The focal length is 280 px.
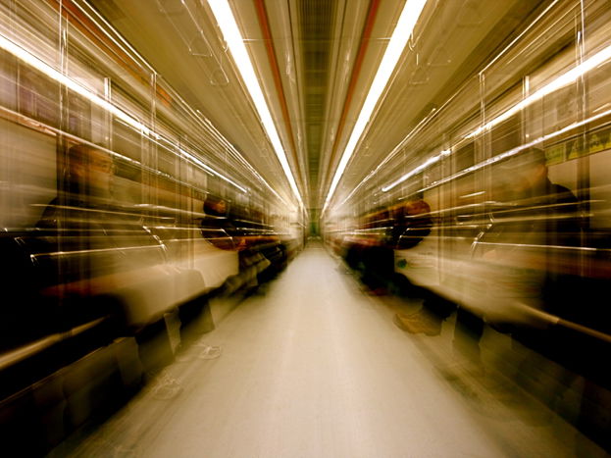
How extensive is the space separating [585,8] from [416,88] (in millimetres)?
1442

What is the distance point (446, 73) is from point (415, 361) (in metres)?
2.70

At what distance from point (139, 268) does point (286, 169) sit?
5.12 meters

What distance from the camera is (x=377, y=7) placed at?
6.53 ft

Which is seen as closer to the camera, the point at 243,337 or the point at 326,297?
the point at 243,337

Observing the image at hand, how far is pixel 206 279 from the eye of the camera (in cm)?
318

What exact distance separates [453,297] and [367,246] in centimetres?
314

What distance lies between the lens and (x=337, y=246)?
11.1 m

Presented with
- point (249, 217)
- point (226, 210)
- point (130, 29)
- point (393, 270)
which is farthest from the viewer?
point (249, 217)

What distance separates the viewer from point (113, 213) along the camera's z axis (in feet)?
7.48

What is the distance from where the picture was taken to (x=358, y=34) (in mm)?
2271

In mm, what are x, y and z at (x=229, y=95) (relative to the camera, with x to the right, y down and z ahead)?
(-855, -1517, 3206)

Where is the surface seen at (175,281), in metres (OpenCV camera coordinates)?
(-1.04, 0.42, 2.27)

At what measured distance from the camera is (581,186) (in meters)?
1.95

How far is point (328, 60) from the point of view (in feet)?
8.81

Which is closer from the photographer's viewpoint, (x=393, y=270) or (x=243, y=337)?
(x=243, y=337)

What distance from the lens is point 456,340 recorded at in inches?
84.0

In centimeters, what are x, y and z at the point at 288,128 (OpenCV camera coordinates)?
(-25, -155, 435)

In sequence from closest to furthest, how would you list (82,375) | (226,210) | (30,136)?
(82,375) → (30,136) → (226,210)

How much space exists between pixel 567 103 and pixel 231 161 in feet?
14.9

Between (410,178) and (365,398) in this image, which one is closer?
(365,398)

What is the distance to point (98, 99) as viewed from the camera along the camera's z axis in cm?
217

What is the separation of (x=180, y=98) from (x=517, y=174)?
3.40m
